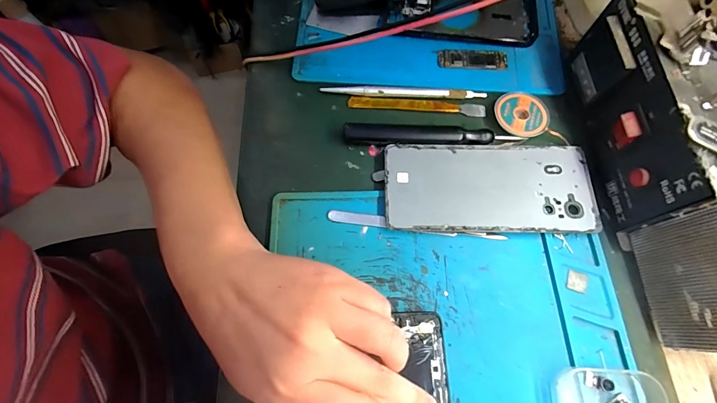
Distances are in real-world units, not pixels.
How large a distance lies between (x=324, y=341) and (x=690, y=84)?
0.264 m

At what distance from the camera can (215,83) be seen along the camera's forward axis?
1.224 meters

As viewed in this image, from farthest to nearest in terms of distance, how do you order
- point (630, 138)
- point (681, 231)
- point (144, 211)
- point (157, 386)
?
1. point (144, 211)
2. point (157, 386)
3. point (630, 138)
4. point (681, 231)

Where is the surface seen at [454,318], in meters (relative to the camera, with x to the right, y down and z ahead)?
(0.067, 0.082, 0.242)

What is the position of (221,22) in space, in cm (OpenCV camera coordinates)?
(-46.1, -60.2, 115.8)

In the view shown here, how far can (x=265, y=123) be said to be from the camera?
0.992 ft

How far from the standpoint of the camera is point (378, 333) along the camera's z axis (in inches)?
7.19

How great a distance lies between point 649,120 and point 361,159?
19.9cm

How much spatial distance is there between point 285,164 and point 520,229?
0.191 m

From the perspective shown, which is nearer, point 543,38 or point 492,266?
point 492,266

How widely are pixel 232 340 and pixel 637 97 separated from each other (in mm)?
298

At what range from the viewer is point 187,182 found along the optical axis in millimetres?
229

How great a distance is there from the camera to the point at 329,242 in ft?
0.856

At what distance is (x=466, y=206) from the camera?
0.864ft

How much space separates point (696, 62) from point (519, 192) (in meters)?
0.127

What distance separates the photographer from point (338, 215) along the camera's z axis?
0.267 meters

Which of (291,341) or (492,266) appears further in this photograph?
(492,266)

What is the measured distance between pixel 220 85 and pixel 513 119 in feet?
3.896

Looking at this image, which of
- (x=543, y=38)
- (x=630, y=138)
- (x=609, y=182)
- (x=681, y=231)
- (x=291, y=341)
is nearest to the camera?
(x=291, y=341)

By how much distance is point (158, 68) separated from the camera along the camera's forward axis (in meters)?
0.296

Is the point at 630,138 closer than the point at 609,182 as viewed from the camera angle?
Yes

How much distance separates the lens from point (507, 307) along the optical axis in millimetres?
245

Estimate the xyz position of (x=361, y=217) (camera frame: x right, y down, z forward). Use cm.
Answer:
(0.2, 1.2, 26.6)
